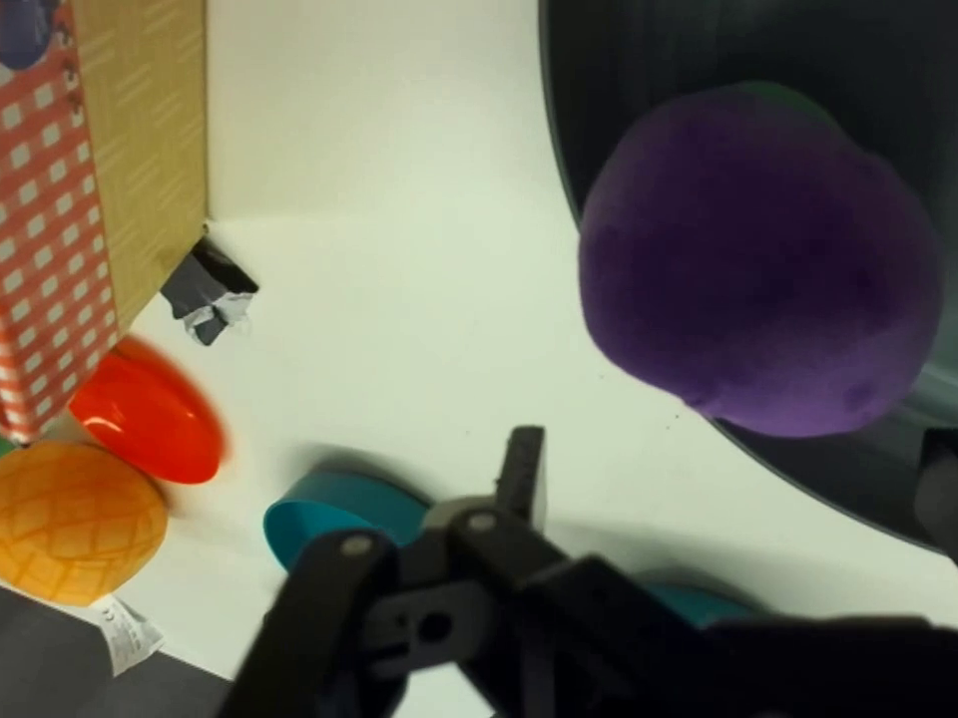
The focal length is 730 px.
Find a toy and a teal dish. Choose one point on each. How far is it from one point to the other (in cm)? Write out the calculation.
Toy: at (760, 258), depth: about 13.5 cm
Teal dish: at (346, 508), depth: about 33.2 cm
Offset in the image plane: about 16.5 cm
Depth offset = 33.2 - 13.5 = 19.7 cm
Distance = sqrt(offset in the image plane^2 + depth offset^2) = sqrt(16.5^2 + 19.7^2) = 25.7 cm
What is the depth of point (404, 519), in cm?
33.4
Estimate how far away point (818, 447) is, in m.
0.21
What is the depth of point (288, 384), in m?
0.33
